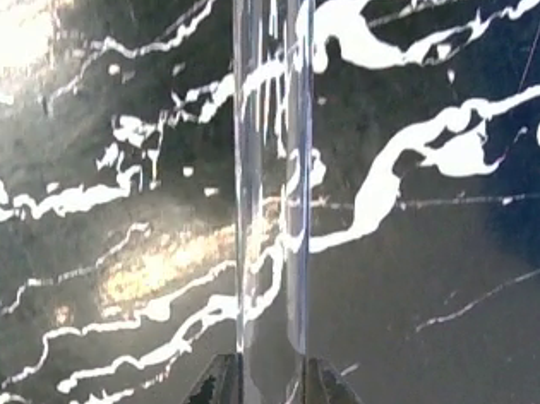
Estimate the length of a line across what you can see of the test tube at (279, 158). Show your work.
True span: about 1.4 cm
Opposite edges: (236, 159), (310, 158)
Span in pixels = sqrt((310 - 236)^2 + (159 - 158)^2) = 74 px
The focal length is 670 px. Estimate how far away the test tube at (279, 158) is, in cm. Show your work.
Distance from the camera = focal length * true span / span in pixels = 670 * 1.4 / 74 = 12.7 cm
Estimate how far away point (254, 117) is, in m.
0.127
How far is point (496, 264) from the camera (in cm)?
21.1
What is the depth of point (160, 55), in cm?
16.3
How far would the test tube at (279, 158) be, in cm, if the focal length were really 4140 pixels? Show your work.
Distance from the camera = focal length * true span / span in pixels = 4140 * 1.4 / 74 = 78.3 cm
